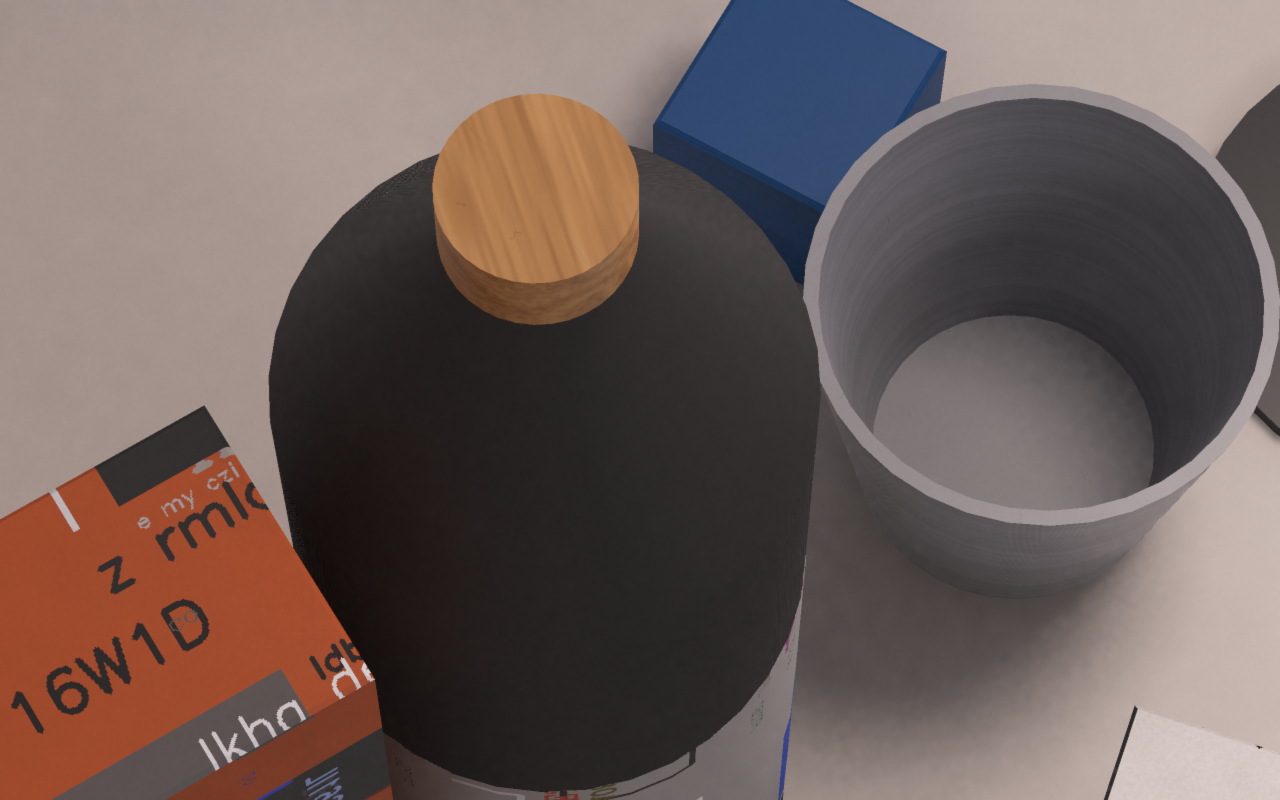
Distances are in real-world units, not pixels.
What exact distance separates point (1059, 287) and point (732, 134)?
0.076 metres

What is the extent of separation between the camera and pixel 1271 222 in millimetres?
1077

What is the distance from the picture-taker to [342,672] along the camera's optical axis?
757 millimetres

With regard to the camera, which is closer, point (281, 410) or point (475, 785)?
point (281, 410)

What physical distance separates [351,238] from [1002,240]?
263 mm

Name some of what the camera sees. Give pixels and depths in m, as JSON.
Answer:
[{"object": "cube", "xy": [793, 107], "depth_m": 1.043}, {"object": "cup", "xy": [1036, 330], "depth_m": 1.068}]

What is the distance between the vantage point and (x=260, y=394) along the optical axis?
3.501 ft

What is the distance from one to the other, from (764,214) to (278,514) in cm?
11.7

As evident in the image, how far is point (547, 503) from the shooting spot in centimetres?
78.3

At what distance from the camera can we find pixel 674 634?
0.813 meters

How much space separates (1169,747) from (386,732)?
17.3cm

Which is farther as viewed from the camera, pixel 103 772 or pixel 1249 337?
pixel 1249 337

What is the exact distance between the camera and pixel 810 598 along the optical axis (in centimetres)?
105.1

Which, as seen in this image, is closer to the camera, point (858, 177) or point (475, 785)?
point (475, 785)

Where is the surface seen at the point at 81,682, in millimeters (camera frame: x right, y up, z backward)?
(-82, -42, -756)

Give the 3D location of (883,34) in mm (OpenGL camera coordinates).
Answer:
(50, 75, -1049)

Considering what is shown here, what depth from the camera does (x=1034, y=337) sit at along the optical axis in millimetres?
1068

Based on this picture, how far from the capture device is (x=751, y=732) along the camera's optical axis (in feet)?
2.955
